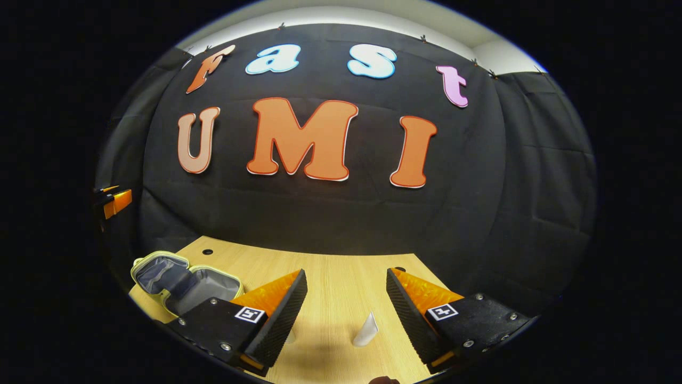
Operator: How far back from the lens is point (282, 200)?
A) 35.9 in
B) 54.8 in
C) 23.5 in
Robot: C
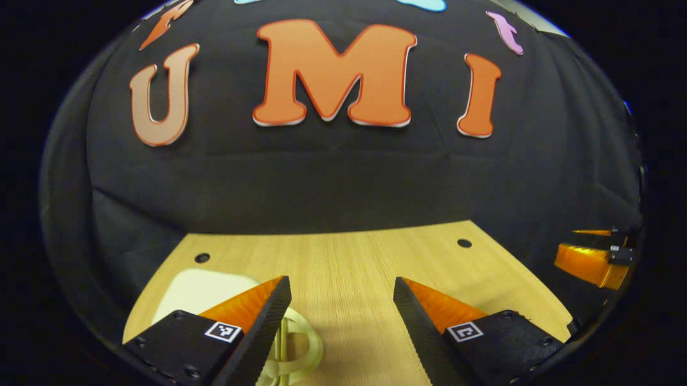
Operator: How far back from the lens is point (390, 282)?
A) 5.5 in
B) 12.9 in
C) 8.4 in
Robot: B
